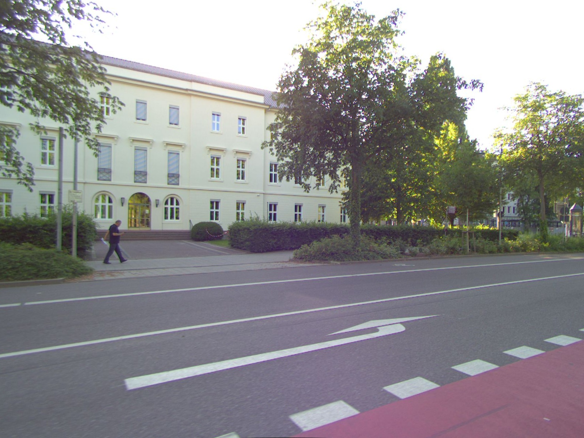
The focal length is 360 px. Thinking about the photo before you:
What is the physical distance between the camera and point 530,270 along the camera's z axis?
39.8ft

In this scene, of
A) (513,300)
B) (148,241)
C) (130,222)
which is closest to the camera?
(513,300)

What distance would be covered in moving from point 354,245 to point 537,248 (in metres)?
15.6

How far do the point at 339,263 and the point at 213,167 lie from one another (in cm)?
2328

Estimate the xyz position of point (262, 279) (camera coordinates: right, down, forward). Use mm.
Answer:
(-795, 1575, 9747)

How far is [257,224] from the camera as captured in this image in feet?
66.2

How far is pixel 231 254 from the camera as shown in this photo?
1773 centimetres

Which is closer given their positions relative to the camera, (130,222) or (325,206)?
(130,222)

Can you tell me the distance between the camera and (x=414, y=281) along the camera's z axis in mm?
9434

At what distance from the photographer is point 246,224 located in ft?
66.2

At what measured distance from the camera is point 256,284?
8.85 metres

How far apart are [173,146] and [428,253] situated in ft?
78.0

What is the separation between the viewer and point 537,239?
25521mm

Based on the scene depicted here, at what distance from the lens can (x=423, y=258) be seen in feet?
55.1

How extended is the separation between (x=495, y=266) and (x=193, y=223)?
21770 millimetres

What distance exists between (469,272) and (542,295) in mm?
3935

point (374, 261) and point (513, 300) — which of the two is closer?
point (513, 300)

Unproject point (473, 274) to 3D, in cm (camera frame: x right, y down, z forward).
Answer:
(542, 160, 1084)

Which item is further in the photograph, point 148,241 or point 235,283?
point 148,241

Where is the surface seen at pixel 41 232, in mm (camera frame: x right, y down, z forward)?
(-10174, 525, 14419)

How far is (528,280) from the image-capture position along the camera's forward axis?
382 inches

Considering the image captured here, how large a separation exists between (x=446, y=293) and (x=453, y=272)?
4.03 metres

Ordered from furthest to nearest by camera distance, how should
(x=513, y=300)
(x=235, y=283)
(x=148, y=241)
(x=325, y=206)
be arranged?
(x=325, y=206), (x=148, y=241), (x=235, y=283), (x=513, y=300)
